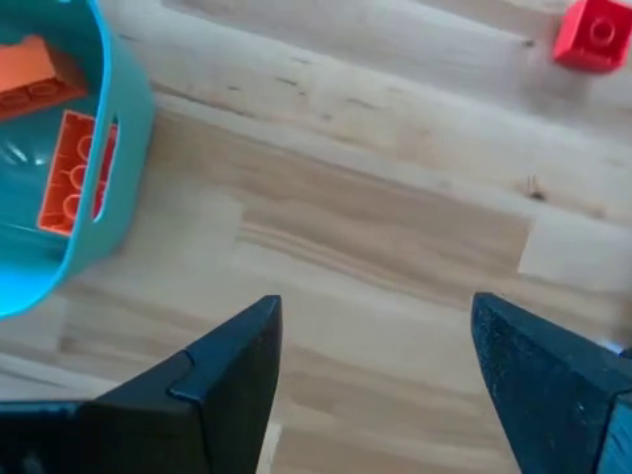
Need depth of pixel (x=273, y=52) from the camera. Measure in centimeters. A rough figure will do. Spell it out. -> Twenty-five centimetres
Distance between the teal bin seen at (x=109, y=198) and pixel (x=519, y=403) please
Measure in centimeters. A rough figure will do. Spell it out. -> Twenty centimetres
what's the real distance pixel (x=116, y=361) to pixel (x=210, y=59)
Measure in centimeters. A rough figure will do. Spell it out. -> Nineteen centimetres
Report the depth value at pixel (x=116, y=361). Measure in centimeters. A rough figure will do. Spell it out. -> Twenty-seven centimetres
I need to know which is nearer the camera, the teal bin seen at (x=109, y=198) or pixel (x=519, y=403). -> Pixel (x=519, y=403)
Compute the depth of pixel (x=508, y=92) in camera coordinates. Measure in centimeters. A rough figure will do. Spell it out. -> Twenty-five centimetres
How far is pixel (x=602, y=213) from where the picture was taken, in centimeters? A rough figure will do. Spell it out. -> Twenty-five centimetres
